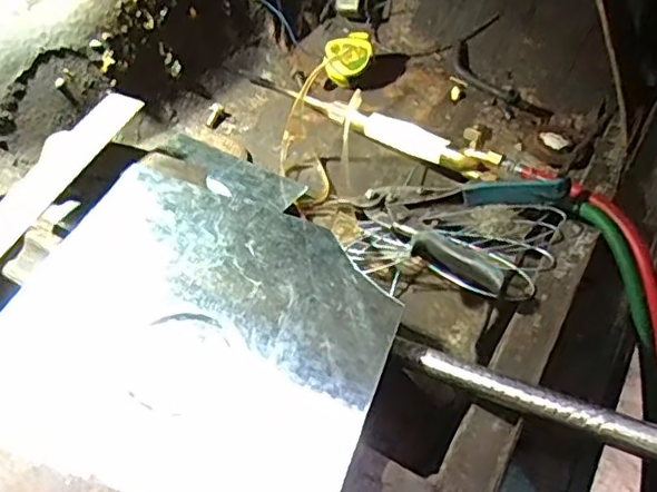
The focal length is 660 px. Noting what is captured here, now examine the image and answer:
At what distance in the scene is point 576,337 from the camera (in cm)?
53.4

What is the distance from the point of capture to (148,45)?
74.0 cm

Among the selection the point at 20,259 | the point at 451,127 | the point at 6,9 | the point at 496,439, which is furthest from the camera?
the point at 451,127

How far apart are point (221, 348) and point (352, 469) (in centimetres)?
12.7

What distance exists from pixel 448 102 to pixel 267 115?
0.24 meters

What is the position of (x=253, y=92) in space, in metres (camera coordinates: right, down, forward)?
(-0.098, -0.199, 0.862)

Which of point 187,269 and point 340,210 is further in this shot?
point 340,210

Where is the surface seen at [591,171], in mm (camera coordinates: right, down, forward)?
(288, -81, 726)

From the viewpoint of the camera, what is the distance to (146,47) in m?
0.74

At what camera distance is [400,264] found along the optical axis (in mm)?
659

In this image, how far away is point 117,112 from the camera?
0.66 meters

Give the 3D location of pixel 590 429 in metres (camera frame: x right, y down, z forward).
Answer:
(0.166, 0.116, 0.420)

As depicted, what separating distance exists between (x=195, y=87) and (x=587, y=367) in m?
0.55

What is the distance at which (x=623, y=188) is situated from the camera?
663 millimetres

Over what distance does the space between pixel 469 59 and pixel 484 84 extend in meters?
0.04

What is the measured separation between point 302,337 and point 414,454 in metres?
0.14

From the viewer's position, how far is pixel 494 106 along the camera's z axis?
87.4cm

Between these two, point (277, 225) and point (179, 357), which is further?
point (277, 225)

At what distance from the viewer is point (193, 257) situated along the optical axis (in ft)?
1.75

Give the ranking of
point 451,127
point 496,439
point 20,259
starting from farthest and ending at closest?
point 451,127, point 20,259, point 496,439

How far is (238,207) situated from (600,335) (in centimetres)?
31.8

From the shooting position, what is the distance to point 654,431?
0.40 metres
